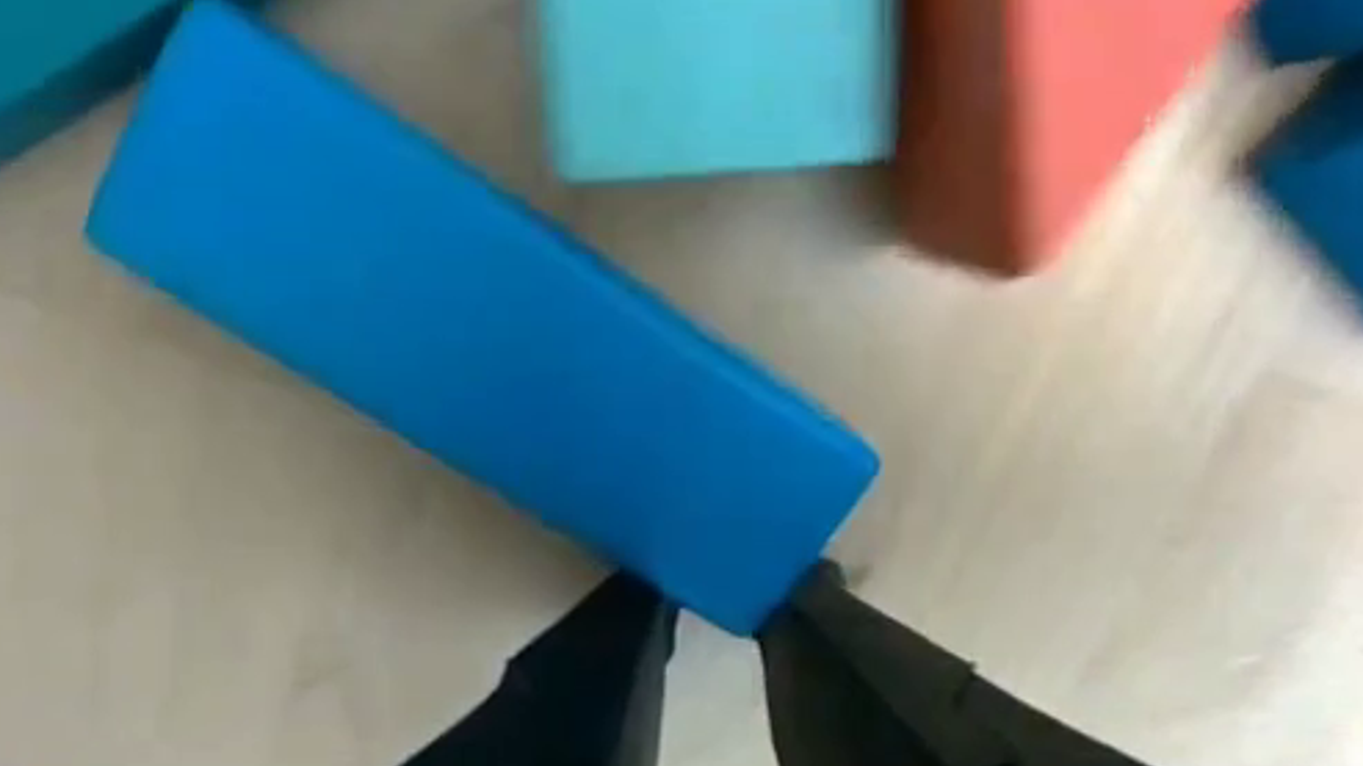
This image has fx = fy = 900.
**Is the blue block located at 308,222's width under 6 centimeters? (yes/no)**
Yes

**How big is the blue block located at 308,222 along its longest side? Use centimeters. Answer in a sentence.**
End to end, the blue block located at 308,222 spans about 7.6 centimeters.

